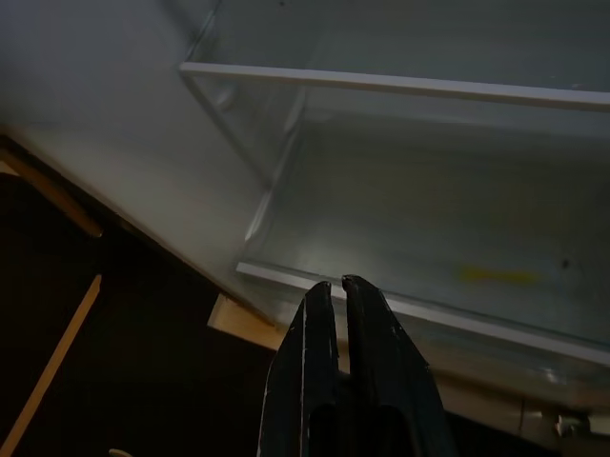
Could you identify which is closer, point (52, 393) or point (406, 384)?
point (406, 384)

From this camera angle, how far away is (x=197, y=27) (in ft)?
1.087

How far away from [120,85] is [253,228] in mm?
280

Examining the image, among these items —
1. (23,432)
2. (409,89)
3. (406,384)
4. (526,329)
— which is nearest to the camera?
(406,384)

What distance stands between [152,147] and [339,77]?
160mm

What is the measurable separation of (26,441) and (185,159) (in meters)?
0.740

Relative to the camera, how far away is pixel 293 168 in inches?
22.60

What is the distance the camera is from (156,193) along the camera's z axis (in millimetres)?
332

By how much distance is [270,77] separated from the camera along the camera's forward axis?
0.303 meters

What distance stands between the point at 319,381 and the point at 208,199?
364 millimetres

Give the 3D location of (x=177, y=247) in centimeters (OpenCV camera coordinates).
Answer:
(-12.5, 2.3, 37.7)

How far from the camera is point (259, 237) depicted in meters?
0.523

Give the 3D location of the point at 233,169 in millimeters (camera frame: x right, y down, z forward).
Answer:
(-84, -62, 447)

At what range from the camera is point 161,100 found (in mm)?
311

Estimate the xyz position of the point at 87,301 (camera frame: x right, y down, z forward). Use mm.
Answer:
(-488, 175, 858)

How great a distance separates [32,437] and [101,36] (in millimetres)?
821

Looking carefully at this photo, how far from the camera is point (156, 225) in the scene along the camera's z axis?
342mm

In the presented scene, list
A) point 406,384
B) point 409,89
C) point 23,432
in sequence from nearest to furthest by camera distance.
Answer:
point 406,384 < point 409,89 < point 23,432

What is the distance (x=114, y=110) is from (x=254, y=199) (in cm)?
25.9

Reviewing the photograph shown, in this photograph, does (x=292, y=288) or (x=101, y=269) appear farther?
(x=101, y=269)

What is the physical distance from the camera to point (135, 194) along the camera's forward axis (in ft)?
1.014

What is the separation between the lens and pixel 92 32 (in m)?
0.241

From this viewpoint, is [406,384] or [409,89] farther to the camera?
[409,89]
